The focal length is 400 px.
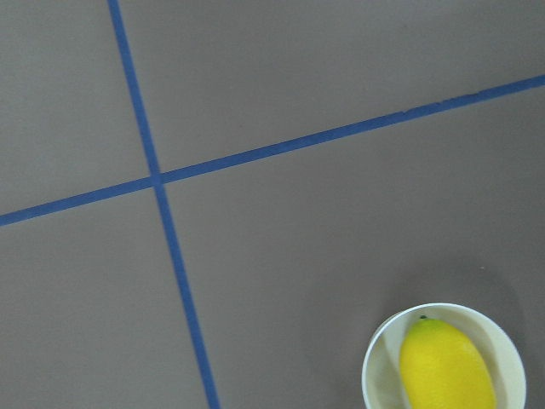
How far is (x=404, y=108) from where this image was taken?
360mm

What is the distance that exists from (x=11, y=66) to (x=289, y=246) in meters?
0.318

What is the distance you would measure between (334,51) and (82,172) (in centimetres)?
26.0

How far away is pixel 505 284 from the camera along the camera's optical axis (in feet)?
1.128

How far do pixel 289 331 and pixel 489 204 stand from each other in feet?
0.687

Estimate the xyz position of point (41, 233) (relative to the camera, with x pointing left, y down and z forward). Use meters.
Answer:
(0.214, 0.026, 0.365)

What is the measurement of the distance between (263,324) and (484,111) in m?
0.276

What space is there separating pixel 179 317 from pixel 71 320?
99mm

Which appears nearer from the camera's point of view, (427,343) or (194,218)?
(427,343)

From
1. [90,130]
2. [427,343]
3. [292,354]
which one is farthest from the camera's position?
[90,130]

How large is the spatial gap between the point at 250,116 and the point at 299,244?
12.6 centimetres

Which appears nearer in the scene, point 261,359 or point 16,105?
point 261,359

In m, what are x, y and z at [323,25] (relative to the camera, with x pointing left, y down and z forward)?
(-0.047, -0.168, 0.369)

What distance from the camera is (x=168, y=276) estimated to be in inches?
14.07

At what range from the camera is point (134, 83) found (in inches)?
14.64

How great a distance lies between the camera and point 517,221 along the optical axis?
1.141 feet

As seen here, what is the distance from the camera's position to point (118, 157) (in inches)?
14.46

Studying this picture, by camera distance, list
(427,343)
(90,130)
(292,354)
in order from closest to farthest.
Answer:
(427,343) < (292,354) < (90,130)

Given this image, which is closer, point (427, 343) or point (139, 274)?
point (427, 343)

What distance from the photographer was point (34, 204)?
0.367m

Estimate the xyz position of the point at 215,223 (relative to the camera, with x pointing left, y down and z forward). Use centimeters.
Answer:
(5.2, 1.6, 35.9)

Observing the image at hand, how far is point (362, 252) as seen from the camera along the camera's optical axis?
1.154ft

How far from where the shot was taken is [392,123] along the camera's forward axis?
36.0 centimetres
